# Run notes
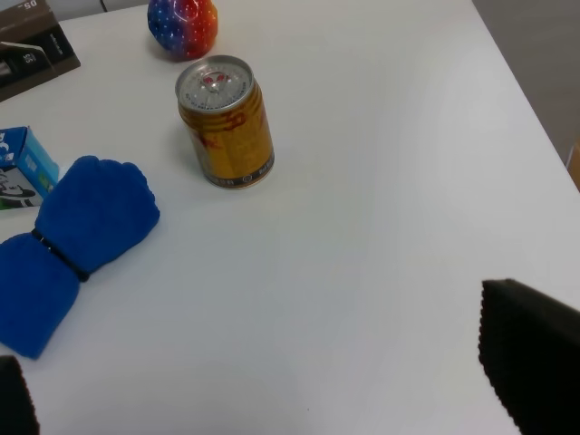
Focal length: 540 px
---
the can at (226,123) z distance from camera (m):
0.41
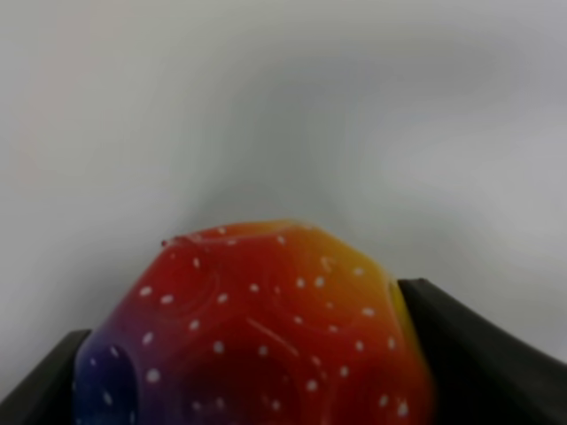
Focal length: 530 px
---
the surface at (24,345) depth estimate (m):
0.16
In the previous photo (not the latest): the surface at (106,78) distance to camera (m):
0.58
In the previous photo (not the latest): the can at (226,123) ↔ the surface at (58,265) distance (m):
0.16
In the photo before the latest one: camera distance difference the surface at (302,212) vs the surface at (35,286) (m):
0.07
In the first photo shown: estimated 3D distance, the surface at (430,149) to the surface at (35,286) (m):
0.33
